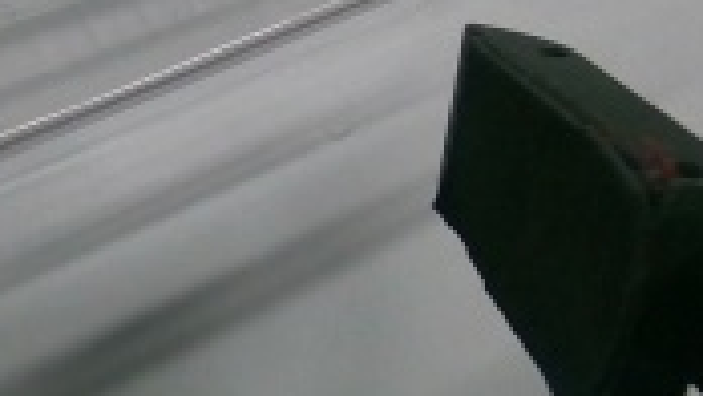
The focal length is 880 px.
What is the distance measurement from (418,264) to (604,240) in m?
0.060

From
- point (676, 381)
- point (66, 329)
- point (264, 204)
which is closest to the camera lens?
point (676, 381)

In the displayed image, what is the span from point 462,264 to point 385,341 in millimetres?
20

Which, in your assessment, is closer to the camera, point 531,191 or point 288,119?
point 531,191

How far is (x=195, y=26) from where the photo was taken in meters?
0.158

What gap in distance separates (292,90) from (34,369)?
2.64 inches

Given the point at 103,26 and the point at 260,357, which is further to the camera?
the point at 103,26

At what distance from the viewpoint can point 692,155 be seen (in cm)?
8.7

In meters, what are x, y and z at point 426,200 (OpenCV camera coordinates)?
(0.012, 0.000, 0.153)

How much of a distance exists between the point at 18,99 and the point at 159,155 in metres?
0.026

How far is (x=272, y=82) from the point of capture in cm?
15.7

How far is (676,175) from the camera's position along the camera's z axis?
0.083m

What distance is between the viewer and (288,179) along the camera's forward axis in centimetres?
14.8

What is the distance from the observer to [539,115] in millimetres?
96

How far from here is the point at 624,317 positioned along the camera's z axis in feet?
0.284

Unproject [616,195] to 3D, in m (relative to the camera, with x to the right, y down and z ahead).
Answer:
(0.023, 0.000, 0.085)

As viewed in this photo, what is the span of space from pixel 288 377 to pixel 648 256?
6.1cm

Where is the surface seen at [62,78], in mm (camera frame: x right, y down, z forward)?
(-50, -20, 145)

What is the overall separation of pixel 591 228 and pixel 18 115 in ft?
0.306

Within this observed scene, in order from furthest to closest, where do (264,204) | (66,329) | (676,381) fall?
(264,204), (66,329), (676,381)

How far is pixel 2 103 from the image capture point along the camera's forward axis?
5.47 inches

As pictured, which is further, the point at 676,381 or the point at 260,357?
the point at 260,357

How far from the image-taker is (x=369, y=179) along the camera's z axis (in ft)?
0.499
